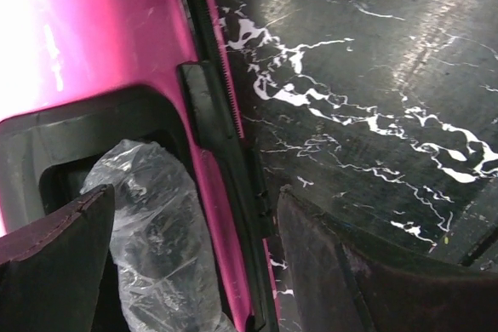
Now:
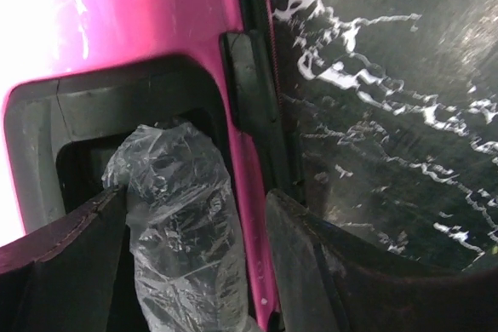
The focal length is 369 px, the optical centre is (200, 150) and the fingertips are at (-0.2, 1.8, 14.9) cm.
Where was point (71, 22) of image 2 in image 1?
[45, 64]
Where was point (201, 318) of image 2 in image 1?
[184, 315]
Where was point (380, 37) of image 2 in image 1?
[322, 60]
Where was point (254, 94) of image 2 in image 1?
[211, 115]
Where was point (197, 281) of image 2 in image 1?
[179, 279]
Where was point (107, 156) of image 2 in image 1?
[83, 176]
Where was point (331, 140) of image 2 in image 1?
[290, 153]
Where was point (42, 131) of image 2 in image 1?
[25, 159]
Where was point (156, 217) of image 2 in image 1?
[138, 223]
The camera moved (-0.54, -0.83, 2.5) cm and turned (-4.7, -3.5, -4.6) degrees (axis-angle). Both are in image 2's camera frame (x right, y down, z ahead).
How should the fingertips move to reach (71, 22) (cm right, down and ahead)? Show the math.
In image 1: (45, 64)
Lens distortion: small
Without the rotation = (45, 64) rotated by (4.7, 3.5, 4.6) degrees = (76, 22)
Parallax in x = 76 - 71 = 5 px, too small to triangulate
Estimated depth ≈ 13.1 cm
Right of the camera = (x - centre x) · depth / focal length = (71 - 200) · 13.1 / 369 = -4.6 cm
Down from the camera = (y - centre y) · depth / focal length = (22 - 150) · 13.1 / 369 = -4.5 cm
From the fingertips = (right, down, depth) - fingertips = (-4.6, -4.5, 13.1) - (-0.2, 1.8, 14.9) = (-4.4, -6.3, -1.8) cm
Between the fingers? no
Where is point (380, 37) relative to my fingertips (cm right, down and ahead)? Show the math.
In image 1: (322, 60)
Lens distortion: small
Without the rotation = (322, 60) rotated by (4.7, 3.5, 4.6) degrees = (359, 36)
Parallax in x = 359 - 380 = -21 px
Pixels from centre = 359 - 200 = 159 px
Depth = (focal length · move right - pixels from centre · move ahead) / parallax = (369 · (-0.54) - 159 · 2.5) / (-21) = (-199.26 - 397.5) / (-21) = -596.76 / (-21) = 28.4 cm
Right of the camera ≈ 14.1 cm
Down from the camera ≈ -8.8 cm
From the fingertips = (right, down, depth) - fingertips = (14.1, -8.8, 28.4) - (-0.2, 1.8, 14.9) = (14.3, -10.6, 13.5) cm
Between the fingers? no
